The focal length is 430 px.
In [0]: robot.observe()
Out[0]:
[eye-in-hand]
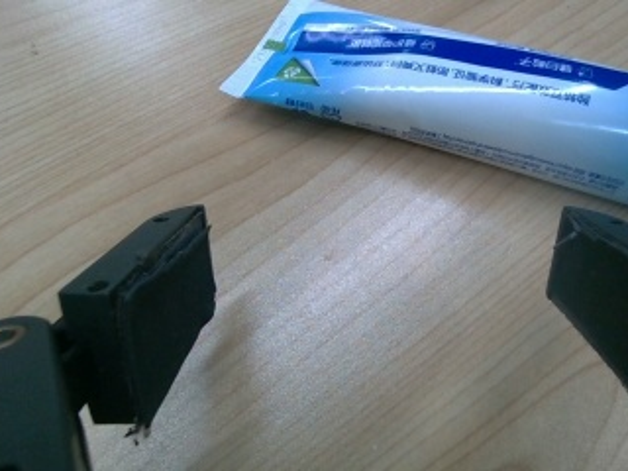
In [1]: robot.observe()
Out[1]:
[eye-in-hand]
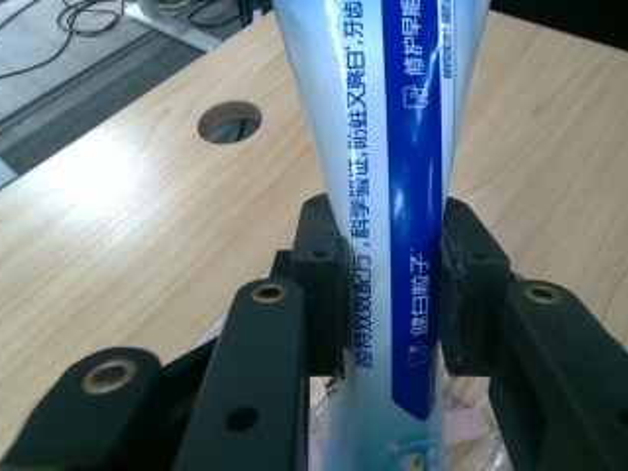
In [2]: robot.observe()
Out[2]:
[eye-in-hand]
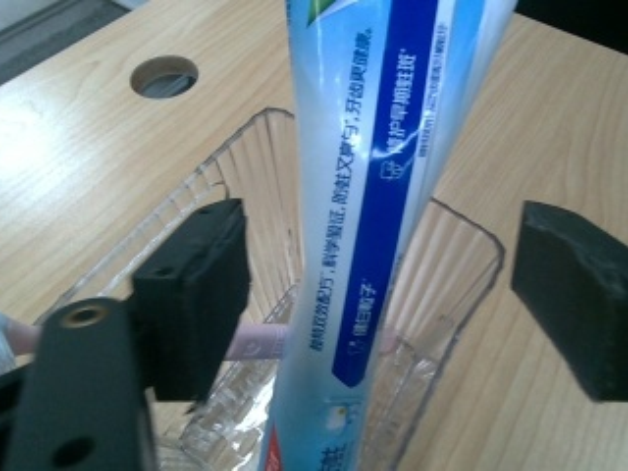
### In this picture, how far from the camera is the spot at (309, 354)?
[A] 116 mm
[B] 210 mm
A

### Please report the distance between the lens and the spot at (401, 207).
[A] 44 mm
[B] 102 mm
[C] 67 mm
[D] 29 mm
B

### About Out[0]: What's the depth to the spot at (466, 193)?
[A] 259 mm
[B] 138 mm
B

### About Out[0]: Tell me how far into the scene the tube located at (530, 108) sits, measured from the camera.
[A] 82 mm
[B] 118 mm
B

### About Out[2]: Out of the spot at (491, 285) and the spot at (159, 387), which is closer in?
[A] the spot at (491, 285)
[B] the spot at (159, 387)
B

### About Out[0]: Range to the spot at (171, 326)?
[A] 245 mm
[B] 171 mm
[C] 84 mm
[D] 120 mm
C

